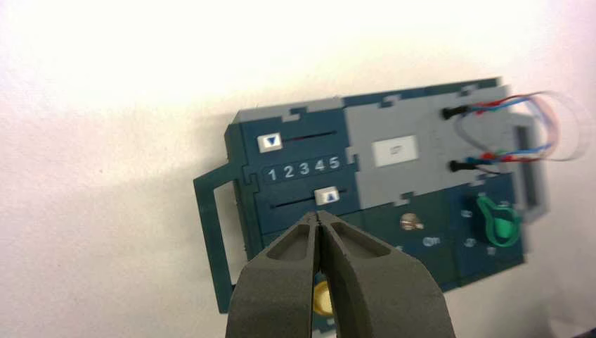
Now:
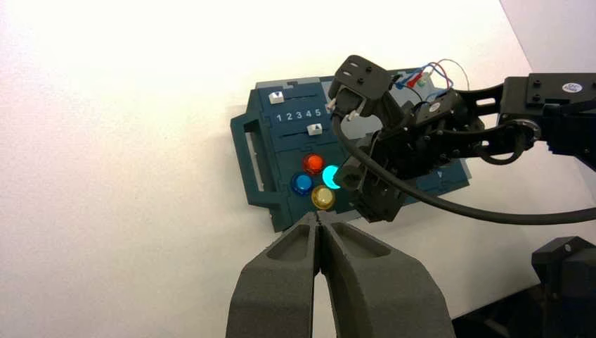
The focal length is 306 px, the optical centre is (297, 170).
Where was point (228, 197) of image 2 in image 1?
[196, 258]
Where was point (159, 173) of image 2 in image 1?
[94, 228]
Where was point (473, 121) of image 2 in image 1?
moved
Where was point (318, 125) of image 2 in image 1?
[332, 193]
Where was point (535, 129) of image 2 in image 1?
moved
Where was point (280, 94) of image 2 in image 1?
[275, 138]
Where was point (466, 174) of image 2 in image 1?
[523, 248]
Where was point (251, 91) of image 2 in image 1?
[230, 127]
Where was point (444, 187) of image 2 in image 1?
[491, 268]
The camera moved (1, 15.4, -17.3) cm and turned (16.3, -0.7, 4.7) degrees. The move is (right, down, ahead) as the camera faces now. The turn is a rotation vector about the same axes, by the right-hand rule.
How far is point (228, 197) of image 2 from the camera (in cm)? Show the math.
In image 1: (196, 258)
Lens distortion: small
Corrected for the turn = (196, 258) rotated by (-16.3, 0.7, -4.7) degrees = (199, 373)
Parallax in y = 373 − 197 = 176 px
Pixels from centre = 373 − 170 = 203 px
Depth = (focal length × move down − pixels from centre × move ahead) / parallax = (306 × 15.4 − 203 × (-17.3)) / 176 = (4712.4 − (-3511.9)) / 176 = 8224.3 / 176 = 46.7 cm
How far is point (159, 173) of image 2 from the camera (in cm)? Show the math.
In image 1: (94, 228)
Lens distortion: small
Corrected for the turn = (94, 228) rotated by (-16.3, 0.7, -4.7) degrees = (87, 344)
Parallax in y = 344 − 173 = 171 px
Pixels from centre = 344 − 170 = 174 px
Depth = (focal length × move down − pixels from centre × move ahead) / parallax = (306 × 15.4 − 174 × (-17.3)) / 171 = (4712.4 − (-3010.2)) / 171 = 7722.6 / 171 = 45.2 cm
